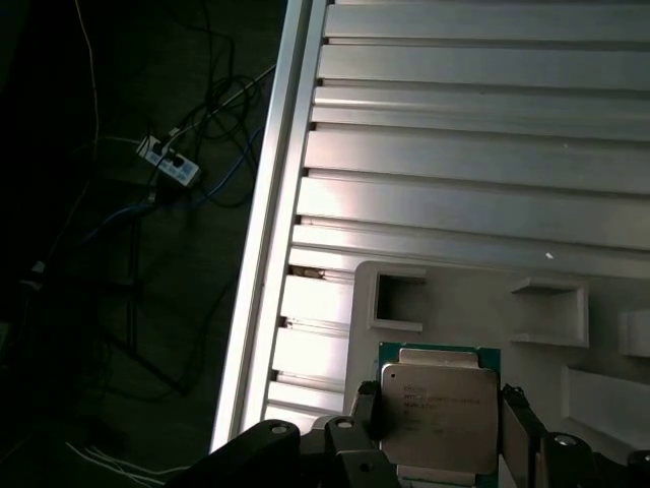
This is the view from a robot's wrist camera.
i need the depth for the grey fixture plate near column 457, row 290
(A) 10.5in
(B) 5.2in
A

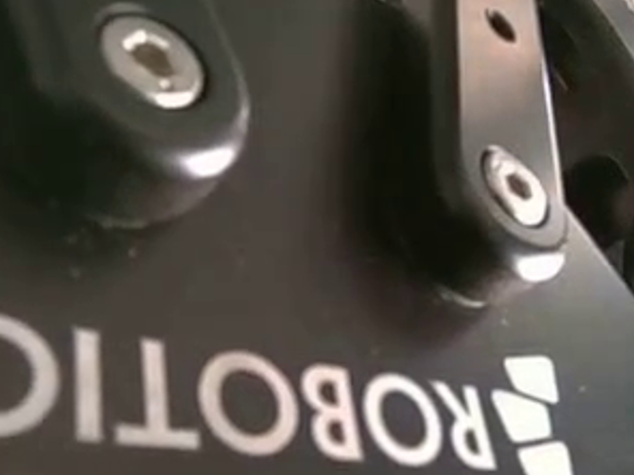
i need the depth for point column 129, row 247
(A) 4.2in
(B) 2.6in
B

